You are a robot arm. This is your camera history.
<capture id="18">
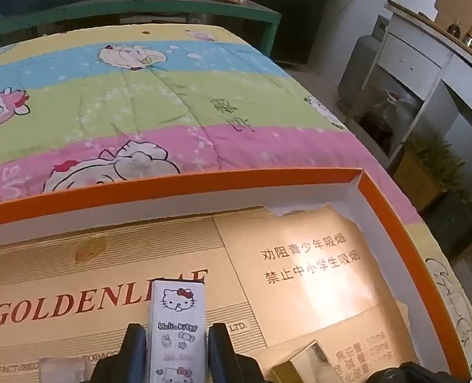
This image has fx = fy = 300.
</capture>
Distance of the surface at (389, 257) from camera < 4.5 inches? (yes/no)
no
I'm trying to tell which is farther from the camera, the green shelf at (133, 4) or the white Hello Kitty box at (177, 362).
the green shelf
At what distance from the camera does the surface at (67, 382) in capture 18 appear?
3.0 inches
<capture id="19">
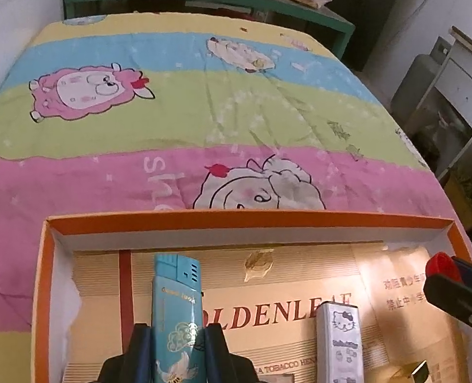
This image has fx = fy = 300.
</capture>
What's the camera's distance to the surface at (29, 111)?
8.5 inches
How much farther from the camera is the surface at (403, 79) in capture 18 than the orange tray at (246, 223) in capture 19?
36.5 inches
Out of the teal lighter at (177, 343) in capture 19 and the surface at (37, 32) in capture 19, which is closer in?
the teal lighter at (177, 343) in capture 19
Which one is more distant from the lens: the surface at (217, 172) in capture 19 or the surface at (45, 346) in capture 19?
the surface at (217, 172) in capture 19
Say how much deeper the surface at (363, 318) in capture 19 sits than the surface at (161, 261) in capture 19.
1.2 inches
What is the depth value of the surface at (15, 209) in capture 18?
4.7 inches
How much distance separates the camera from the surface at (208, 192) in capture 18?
6.6 inches
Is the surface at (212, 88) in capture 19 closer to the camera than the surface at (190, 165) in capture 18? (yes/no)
no
